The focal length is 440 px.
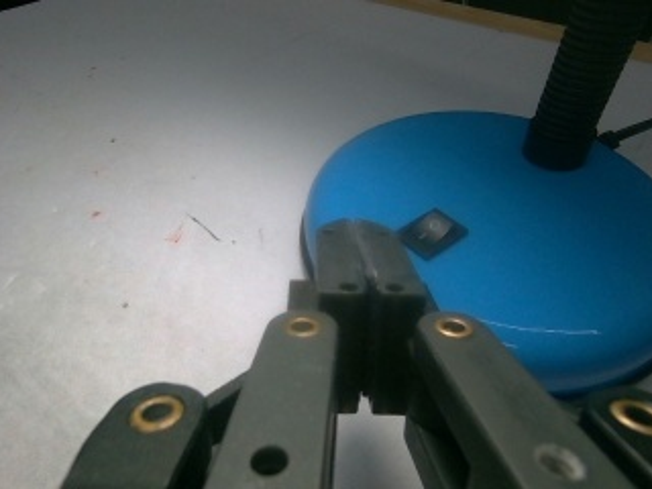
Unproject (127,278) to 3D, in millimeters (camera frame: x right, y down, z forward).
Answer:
(-78, 13, 172)

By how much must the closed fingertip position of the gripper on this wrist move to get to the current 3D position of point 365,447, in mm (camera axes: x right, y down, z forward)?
(5, 52, 14)

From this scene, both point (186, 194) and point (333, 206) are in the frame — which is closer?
point (333, 206)

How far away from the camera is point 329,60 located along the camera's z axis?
0.316 metres

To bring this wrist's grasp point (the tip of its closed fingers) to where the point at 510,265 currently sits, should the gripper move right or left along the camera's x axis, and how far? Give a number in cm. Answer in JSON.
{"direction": "right", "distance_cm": 5.2}

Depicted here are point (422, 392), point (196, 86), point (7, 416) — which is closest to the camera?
point (422, 392)

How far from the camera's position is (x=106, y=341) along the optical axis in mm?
152

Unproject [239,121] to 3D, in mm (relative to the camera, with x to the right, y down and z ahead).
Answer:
(-50, -72, 257)

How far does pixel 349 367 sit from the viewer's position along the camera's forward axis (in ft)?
0.266

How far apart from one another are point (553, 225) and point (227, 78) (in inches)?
9.07

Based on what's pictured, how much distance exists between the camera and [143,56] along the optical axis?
324 mm

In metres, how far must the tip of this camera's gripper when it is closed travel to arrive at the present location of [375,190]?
0.062

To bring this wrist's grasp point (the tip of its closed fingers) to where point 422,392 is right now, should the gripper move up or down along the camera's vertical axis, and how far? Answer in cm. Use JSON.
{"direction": "down", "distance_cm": 1.8}

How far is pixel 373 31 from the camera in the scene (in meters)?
0.356

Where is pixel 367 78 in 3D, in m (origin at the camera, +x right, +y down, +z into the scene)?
(0.028, -0.111, 0.296)

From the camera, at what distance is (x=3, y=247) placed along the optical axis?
185 millimetres

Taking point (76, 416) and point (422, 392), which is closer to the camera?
point (422, 392)

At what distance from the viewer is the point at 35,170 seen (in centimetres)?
22.5

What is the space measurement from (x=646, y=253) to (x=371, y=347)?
11.6 cm

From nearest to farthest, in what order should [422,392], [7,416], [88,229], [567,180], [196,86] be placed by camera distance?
[422,392] → [7,416] → [567,180] → [88,229] → [196,86]

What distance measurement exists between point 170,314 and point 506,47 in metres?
0.306

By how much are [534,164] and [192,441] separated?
16.9cm

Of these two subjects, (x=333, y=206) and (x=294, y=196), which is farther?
(x=294, y=196)

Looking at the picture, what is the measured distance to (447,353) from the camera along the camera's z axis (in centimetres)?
6.5

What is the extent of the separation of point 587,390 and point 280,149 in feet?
0.566

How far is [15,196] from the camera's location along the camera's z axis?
0.685 ft

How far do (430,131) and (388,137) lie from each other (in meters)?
0.020
